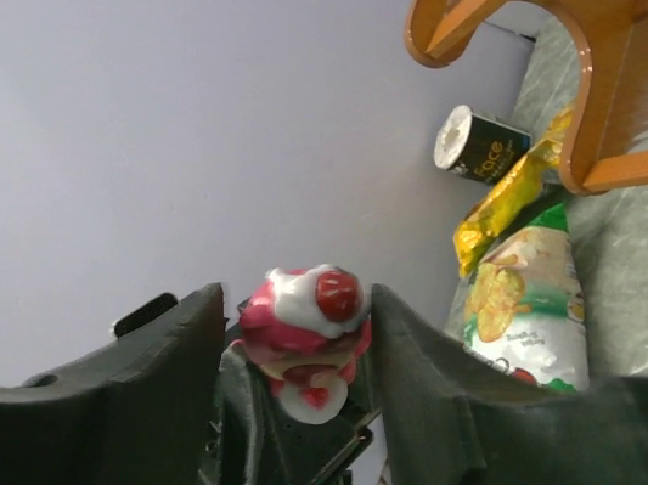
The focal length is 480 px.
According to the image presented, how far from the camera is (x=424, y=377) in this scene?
79 mm

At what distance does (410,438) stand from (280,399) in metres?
0.073

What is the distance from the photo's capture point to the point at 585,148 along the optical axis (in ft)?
1.061

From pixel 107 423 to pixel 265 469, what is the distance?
0.401 feet

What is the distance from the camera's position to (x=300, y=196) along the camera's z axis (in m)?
0.745

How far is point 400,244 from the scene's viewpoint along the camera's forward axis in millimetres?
777

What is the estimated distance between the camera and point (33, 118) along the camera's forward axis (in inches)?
26.26

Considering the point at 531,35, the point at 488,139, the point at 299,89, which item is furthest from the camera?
the point at 531,35

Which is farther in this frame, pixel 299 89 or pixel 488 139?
pixel 299 89

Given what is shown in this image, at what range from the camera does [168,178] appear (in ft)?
2.314

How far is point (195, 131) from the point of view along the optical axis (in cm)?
71.1

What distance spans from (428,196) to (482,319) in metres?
0.316

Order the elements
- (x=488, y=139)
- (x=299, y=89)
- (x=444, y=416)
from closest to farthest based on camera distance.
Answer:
(x=444, y=416) → (x=488, y=139) → (x=299, y=89)

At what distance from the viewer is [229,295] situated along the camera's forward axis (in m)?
0.727

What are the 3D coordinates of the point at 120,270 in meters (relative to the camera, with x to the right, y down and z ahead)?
(-0.300, 0.041, 0.696)

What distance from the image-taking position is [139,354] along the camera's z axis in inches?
3.47

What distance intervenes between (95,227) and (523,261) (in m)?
0.575

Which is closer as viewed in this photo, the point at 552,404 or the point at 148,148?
the point at 552,404

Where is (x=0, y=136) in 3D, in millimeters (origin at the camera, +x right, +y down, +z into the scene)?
(-460, -150, 660)

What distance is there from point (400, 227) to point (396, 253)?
4.2 cm

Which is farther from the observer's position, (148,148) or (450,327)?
(450,327)

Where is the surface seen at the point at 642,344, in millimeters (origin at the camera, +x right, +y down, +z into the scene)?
(281, 90, 424)

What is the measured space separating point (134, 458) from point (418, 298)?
28.95 inches
